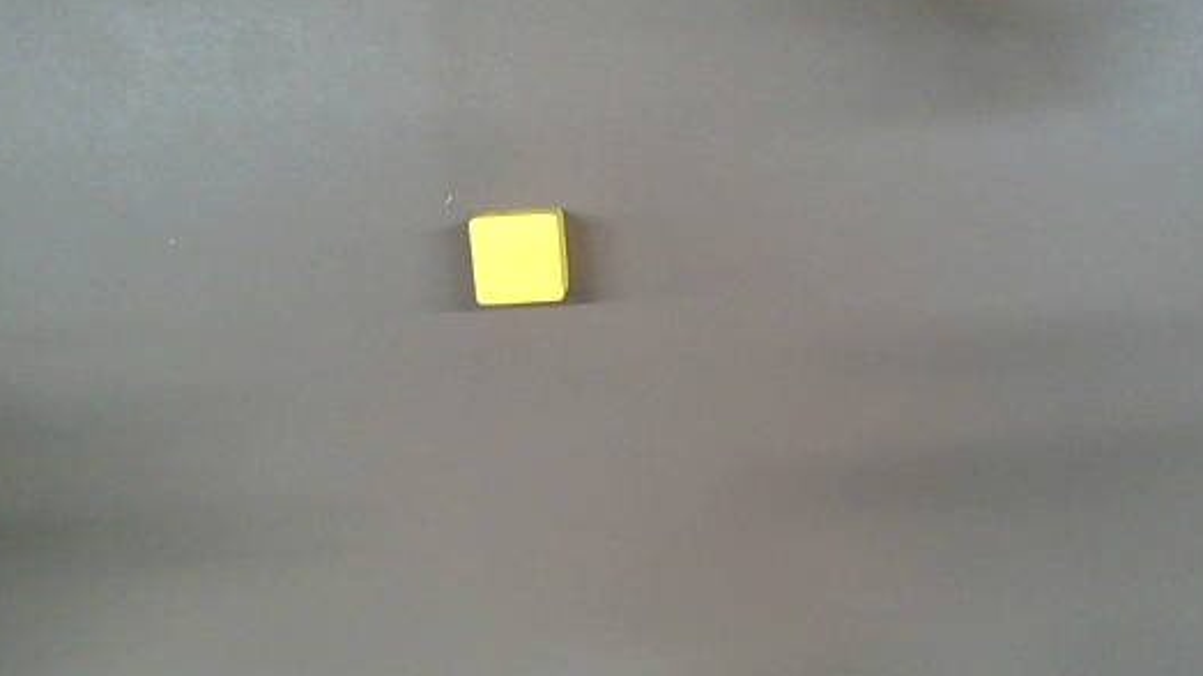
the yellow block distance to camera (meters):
0.501
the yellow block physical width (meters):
0.053
